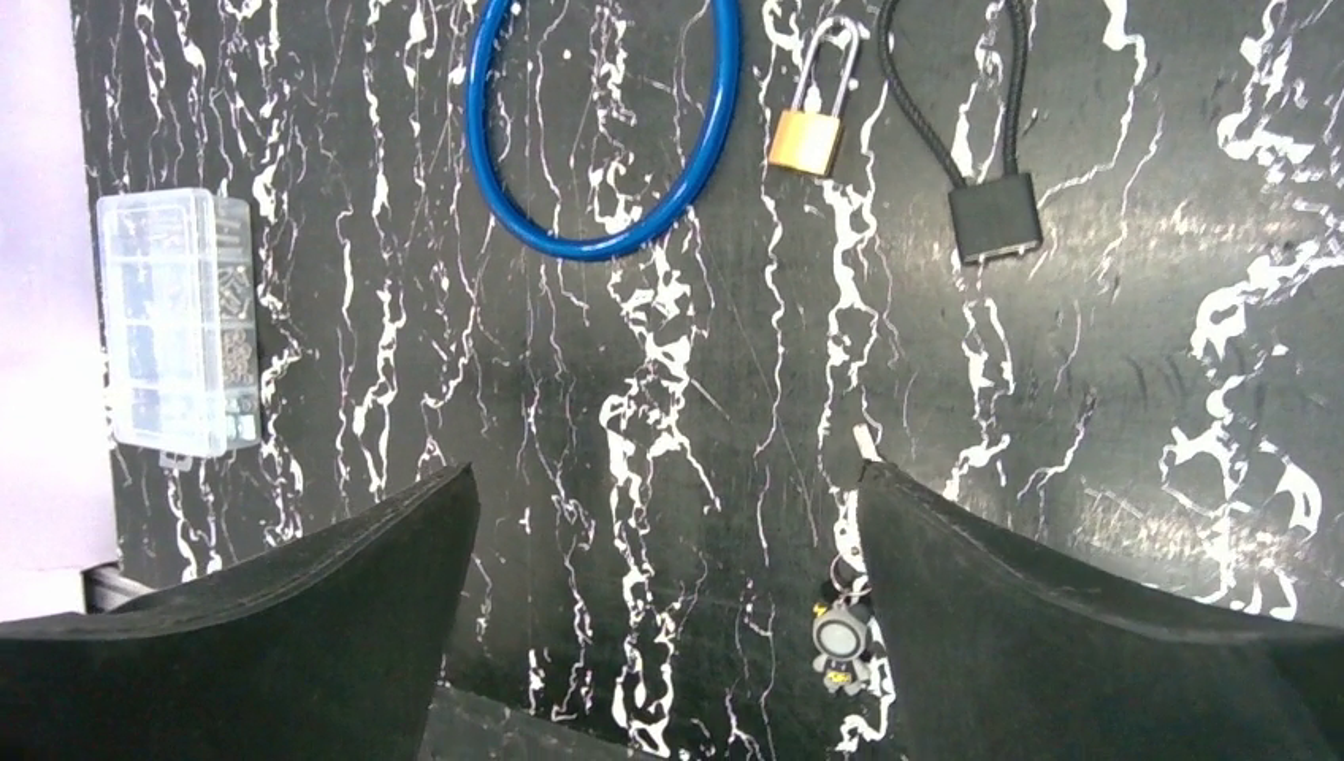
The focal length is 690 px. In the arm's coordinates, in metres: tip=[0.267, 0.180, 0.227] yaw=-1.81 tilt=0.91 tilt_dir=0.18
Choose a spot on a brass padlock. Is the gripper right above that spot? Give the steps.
Brass padlock: at (805, 141)
Going straight down, the gripper lands at: (868, 399)
Error right in the picture ≈ -0.027 m
Error up in the picture ≈ 0.124 m
Picture right, in the arm's axes = (cos(yaw), sin(yaw)) = (cos(-1.81), sin(-1.81)) = (-0.237, -0.972)
Picture up, in the arm's axes = (-sin(yaw), cos(yaw)) = (0.972, -0.237)
Move = error right × picture right + error up × picture up = -0.027 × (-0.237, -0.972) + 0.124 × (0.972, -0.237) = (0.127, -0.003) m
New position = tip + move = (0.267, 0.180) + (0.127, -0.003) = (0.394, 0.177) m
Length of the move = √(0.127² + (-0.003)²) = 0.127 m
Lined up (within 0.02 m)? 0.127 ≥ 0.02, so no
